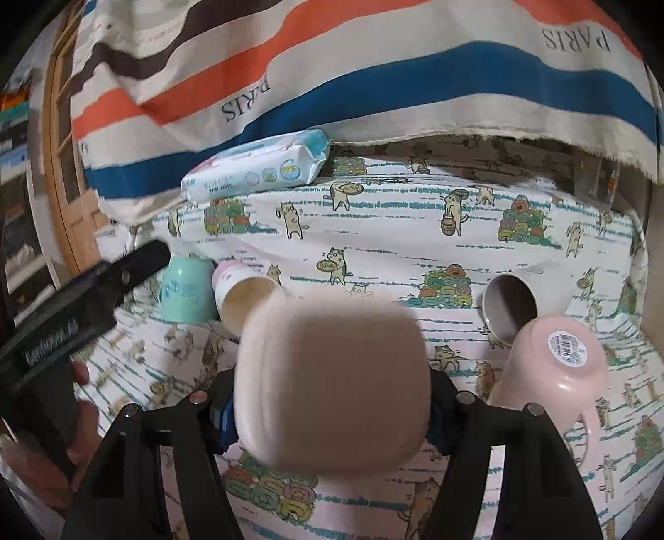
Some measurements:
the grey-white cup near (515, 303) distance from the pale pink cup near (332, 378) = 28.9 cm
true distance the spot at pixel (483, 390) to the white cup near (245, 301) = 28.4 cm
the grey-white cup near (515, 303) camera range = 25.8 cm
